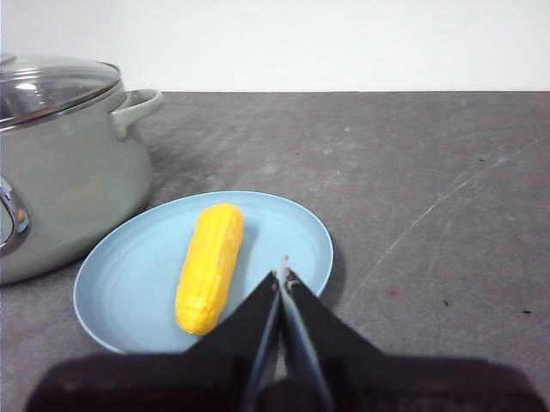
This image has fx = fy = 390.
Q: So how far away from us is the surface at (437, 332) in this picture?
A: approx. 26.0 centimetres
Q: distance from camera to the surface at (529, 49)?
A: approx. 62.9 centimetres
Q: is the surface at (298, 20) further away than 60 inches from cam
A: no
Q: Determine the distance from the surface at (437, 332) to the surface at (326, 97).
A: approx. 54.7 centimetres
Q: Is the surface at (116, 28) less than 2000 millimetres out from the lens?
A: yes
